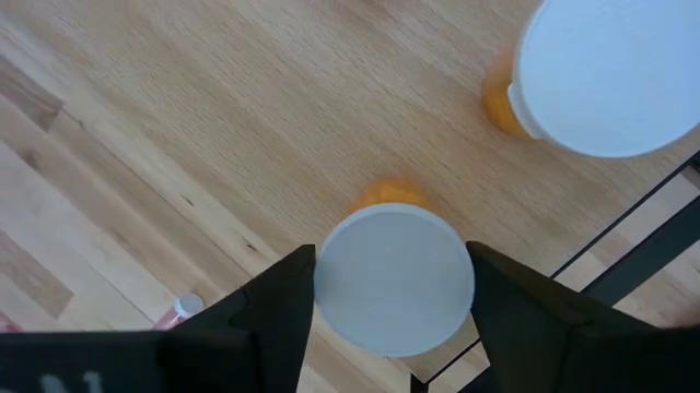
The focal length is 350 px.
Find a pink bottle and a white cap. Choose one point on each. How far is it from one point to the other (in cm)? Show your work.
Pink bottle: pixel (183, 305), depth ≈ 34.1 cm
White cap: pixel (395, 271), depth ≈ 9.3 cm
Gap across the image ≈ 19.7 cm
Depth gap = 34.1 − 9.3 = 24.8 cm
Distance = √(gap across the image² + depth gap²) = √(19.7² + 24.8²) = 31.7 cm
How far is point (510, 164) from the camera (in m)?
0.144
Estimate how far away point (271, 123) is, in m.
0.158
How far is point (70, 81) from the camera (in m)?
0.332
